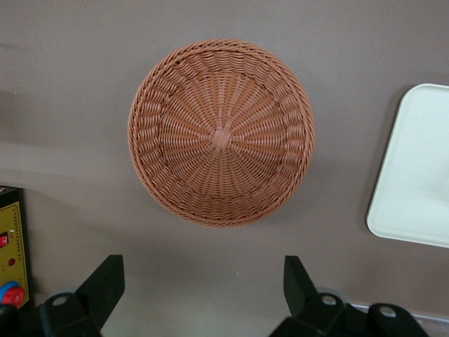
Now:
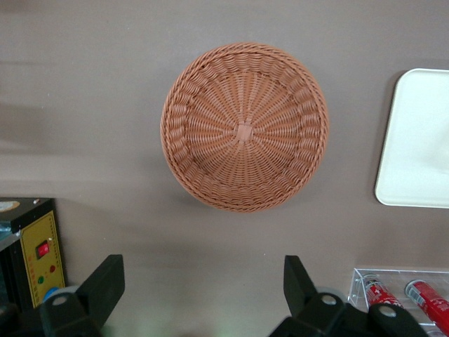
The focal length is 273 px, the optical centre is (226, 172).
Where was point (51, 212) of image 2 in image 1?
[17, 203]
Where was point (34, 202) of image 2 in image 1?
[0, 190]
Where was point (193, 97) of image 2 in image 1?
[169, 95]
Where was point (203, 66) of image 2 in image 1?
[177, 62]
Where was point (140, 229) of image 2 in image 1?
[107, 231]
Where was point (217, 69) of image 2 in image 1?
[195, 66]
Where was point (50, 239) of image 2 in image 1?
[12, 230]
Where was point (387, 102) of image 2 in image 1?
[389, 120]
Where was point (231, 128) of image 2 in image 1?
[208, 133]
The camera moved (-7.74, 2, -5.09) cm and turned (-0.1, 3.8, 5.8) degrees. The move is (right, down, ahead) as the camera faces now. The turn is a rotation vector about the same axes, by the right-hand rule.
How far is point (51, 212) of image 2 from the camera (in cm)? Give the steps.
Match in image 1: (17, 203)
Lens distortion: small
With the camera's turn undone = (17, 203) rotated by (0.1, -3.8, -5.8) degrees = (-9, 227)
Parallax in x = -9 - 51 = -60 px
Pixels from centre = -9 - 226 = -235 px
Depth = (focal length × move right - pixels from centre × move ahead) / parallax = (273 × (-7.74) - (-235) × (-5.09)) / (-60) = (-2113.02 - 1196.15) / (-60) = -3309.17 / (-60) = 55.2 cm
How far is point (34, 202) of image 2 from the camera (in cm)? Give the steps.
Match in image 1: (0, 190)
Lens distortion: small
With the camera's turn undone = (0, 190) rotated by (0.1, -3.8, -5.8) degrees = (-29, 216)
Parallax in x = -29 - 34 = -63 px
Pixels from centre = -29 - 226 = -255 px
Depth = (focal length × move right - pixels from centre × move ahead) / parallax = (273 × (-7.74) - (-255) × (-5.09)) / (-63) = (-2113.02 - 1297.95) / (-63) = -3410.97 / (-63) = 54.1 cm
